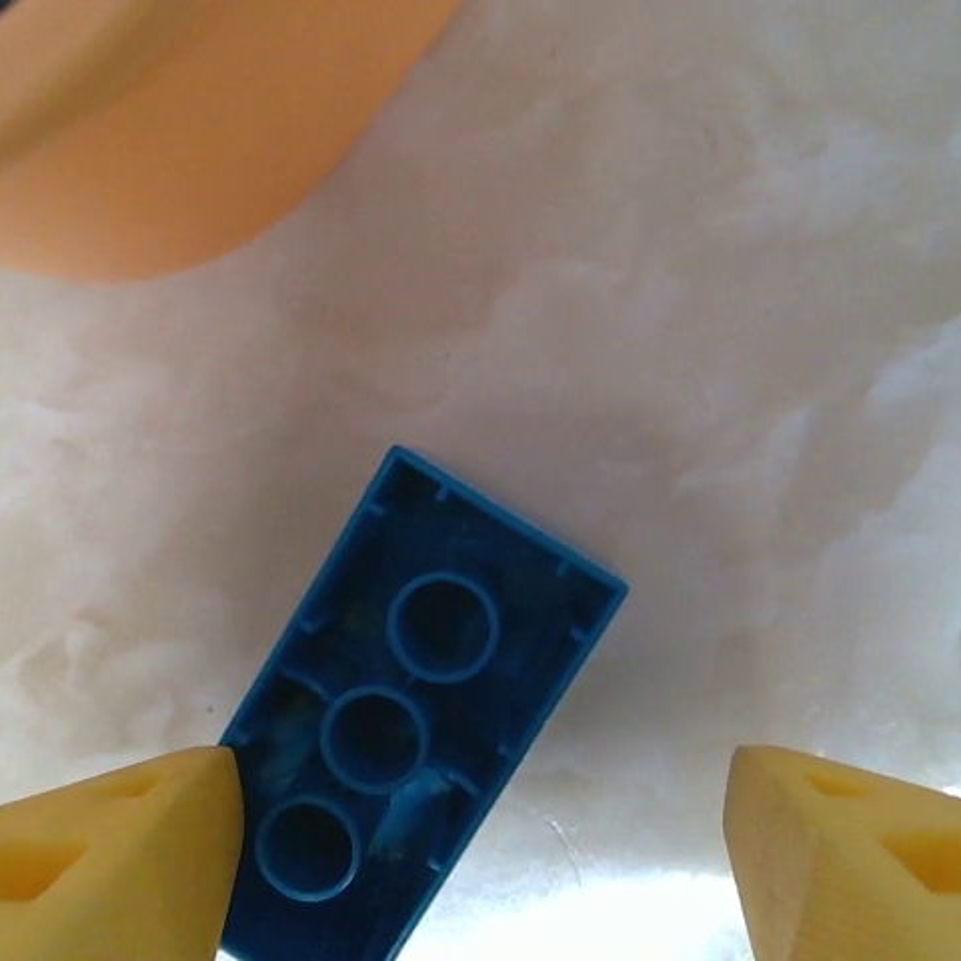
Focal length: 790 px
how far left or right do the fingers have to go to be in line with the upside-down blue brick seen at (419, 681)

0.008 metres to the left

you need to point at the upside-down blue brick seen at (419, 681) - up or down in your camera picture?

up

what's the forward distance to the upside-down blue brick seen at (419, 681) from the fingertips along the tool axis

0.006 metres

